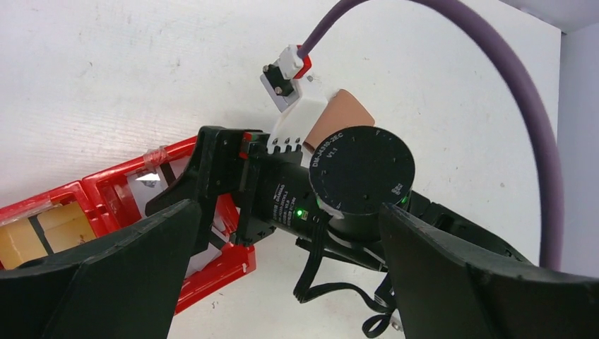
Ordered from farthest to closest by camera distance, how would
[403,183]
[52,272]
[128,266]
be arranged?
[403,183], [128,266], [52,272]

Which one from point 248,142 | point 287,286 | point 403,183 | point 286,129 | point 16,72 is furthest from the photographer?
point 287,286

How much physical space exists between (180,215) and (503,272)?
11.3 cm

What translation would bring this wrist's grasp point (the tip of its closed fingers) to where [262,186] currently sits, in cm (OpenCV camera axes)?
(-2.3, -0.7, 9.8)

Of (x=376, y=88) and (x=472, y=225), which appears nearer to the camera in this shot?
(x=472, y=225)

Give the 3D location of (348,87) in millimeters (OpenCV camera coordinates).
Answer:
(81, -136, 487)

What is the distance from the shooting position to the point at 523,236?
2.113 feet

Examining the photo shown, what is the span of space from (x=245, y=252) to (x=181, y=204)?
24.5 cm

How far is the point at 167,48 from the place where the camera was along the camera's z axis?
38.8 cm

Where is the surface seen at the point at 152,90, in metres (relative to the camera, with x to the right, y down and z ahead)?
(-0.182, -0.104, 0.380)

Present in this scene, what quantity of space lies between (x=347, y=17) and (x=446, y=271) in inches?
19.47

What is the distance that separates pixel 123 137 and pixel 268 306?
0.963 feet

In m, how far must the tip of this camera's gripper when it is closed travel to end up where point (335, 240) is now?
0.084

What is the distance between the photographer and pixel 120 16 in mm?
368

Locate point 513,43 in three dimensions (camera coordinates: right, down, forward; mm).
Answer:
(462, -278, 645)

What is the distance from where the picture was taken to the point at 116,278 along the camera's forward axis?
0.084 metres

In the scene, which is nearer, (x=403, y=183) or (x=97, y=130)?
(x=403, y=183)

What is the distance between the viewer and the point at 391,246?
0.129 metres

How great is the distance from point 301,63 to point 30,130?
31.7cm

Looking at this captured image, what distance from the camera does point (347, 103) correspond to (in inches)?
18.22

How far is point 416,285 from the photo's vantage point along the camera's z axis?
4.03 inches

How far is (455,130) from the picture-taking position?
574 mm

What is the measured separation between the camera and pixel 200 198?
0.223 meters

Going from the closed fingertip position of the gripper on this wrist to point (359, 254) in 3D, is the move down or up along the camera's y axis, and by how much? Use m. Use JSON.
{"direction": "down", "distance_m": 0.041}

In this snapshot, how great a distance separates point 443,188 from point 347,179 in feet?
1.528

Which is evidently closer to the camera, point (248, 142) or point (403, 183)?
point (403, 183)

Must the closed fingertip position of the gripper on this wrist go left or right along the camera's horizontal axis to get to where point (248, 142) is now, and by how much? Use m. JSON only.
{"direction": "left", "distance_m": 0.032}
